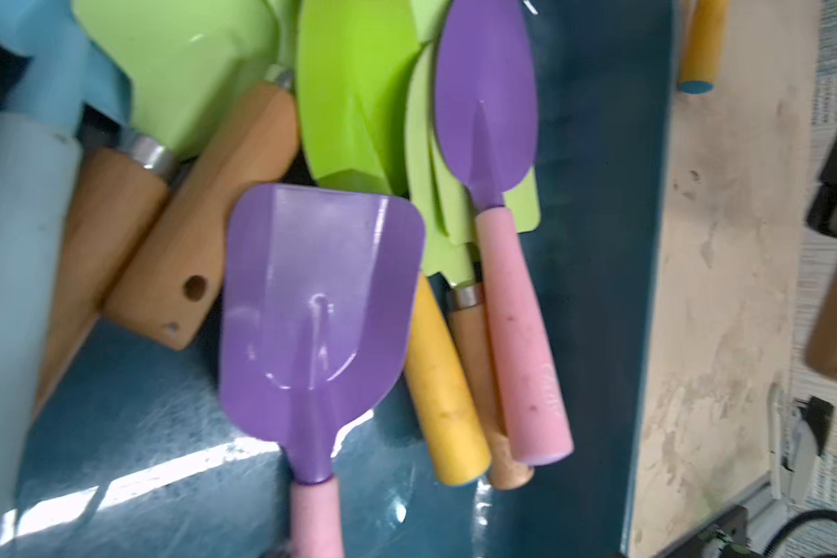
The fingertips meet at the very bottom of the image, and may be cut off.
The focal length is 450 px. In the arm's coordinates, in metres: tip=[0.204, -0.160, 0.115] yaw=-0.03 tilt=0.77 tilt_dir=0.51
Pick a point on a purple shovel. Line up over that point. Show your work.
Purple shovel: pixel (321, 294)
Going straight down, the gripper lands at: (292, 409)
Offset right in the image ≈ 0.007 m
Offset up in the image ≈ 0.039 m
Image right, in the arm's axes = (cos(yaw), sin(yaw)) = (cos(-0.03), sin(-0.03)) = (1.000, -0.030)
Image up, in the arm's axes = (-sin(yaw), cos(yaw)) = (0.030, 1.000)
Move = offset right × image right + offset up × image up = 0.007 × (1.000, -0.030) + 0.039 × (0.030, 1.000) = (0.008, 0.039) m
Target = tip + move = (0.204, -0.160) + (0.008, 0.039) = (0.212, -0.121) m
Length of the move = √(0.008² + 0.039²) = 0.040 m
Already lined up (within 0.02 m)? 0.040 ≥ 0.02, so no
